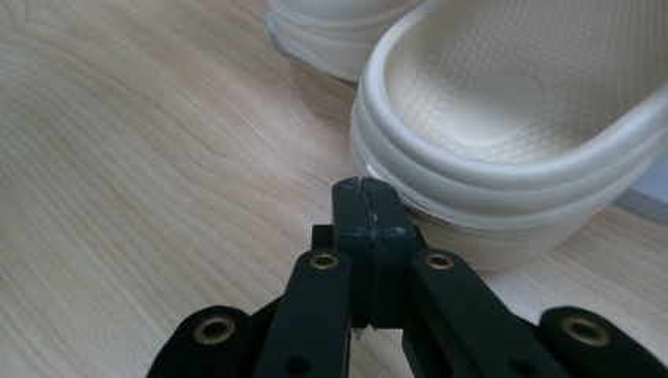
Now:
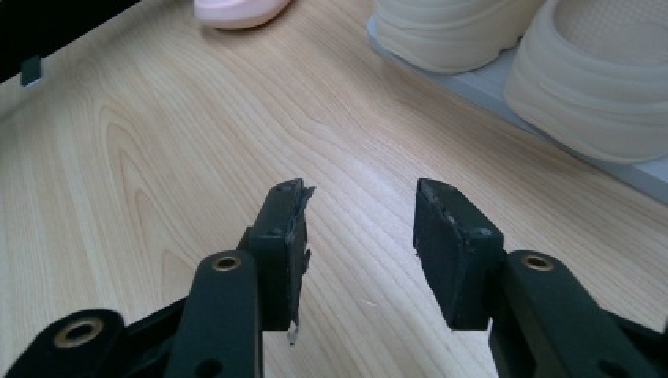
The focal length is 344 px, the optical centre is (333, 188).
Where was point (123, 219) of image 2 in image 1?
out of view
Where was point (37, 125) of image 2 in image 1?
out of view
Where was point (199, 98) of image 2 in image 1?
[50, 139]
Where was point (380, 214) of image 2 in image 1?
hidden
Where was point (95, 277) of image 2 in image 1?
out of view
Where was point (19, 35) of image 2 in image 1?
out of view
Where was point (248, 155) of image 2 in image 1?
[131, 215]
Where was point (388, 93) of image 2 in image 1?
[307, 107]
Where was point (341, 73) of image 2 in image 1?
[243, 85]
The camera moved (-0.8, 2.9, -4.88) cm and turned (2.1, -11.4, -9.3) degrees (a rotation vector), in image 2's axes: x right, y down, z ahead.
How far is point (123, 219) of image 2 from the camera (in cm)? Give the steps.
Same point in image 1: out of view, so can't triangulate
Estimated depth ≈ 23.1 cm
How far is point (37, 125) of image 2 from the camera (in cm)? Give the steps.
Same point in image 1: out of view, so can't triangulate
Estimated depth ≈ 31.1 cm
